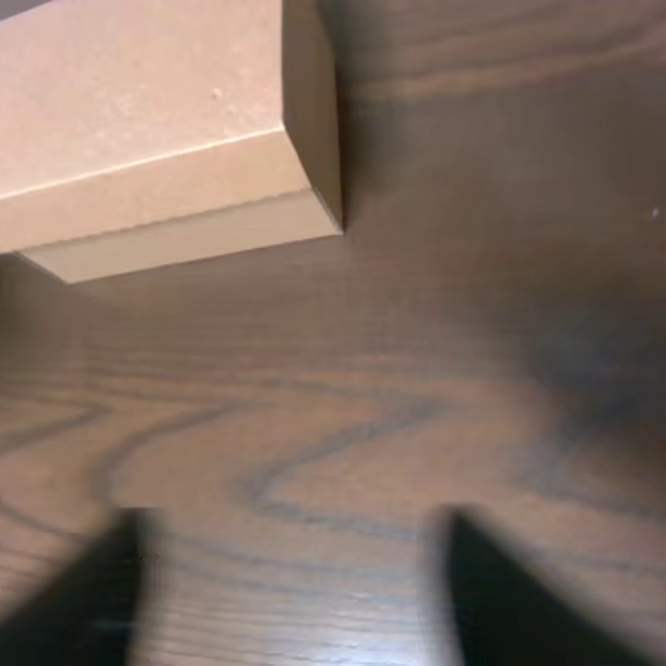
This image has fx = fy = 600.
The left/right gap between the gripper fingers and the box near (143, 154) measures 68 millimeters to the left.
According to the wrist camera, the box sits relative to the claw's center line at 31 millimeters up.
